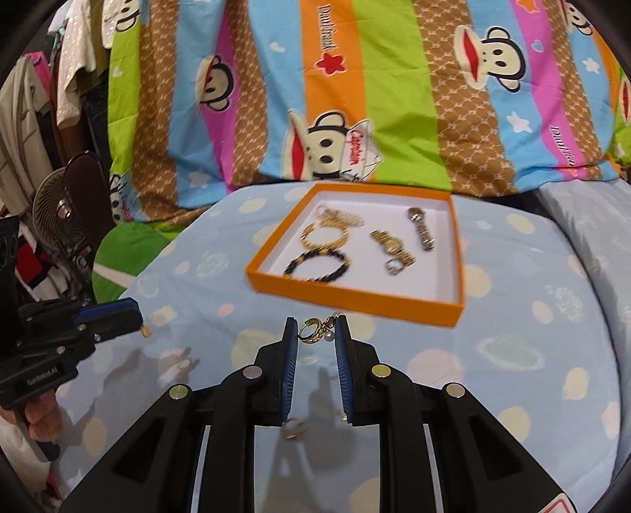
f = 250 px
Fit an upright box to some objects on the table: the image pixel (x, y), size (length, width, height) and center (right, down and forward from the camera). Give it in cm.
1. orange box: [425, 311]; [22.9, 21.7, 2.9]; [6.3, -2.8, 28.2] cm

